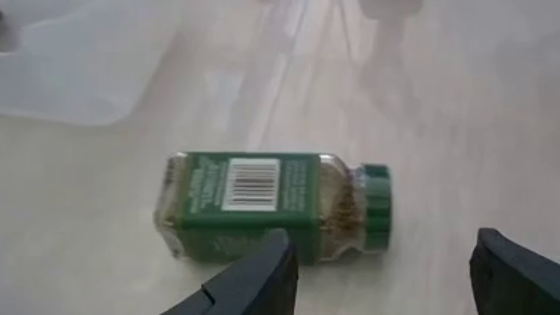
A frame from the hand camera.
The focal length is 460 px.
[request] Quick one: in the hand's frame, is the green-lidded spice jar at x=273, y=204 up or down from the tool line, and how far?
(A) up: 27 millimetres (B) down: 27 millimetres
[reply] (B) down: 27 millimetres
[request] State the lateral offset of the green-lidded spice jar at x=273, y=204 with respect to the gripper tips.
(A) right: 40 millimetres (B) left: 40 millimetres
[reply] (B) left: 40 millimetres
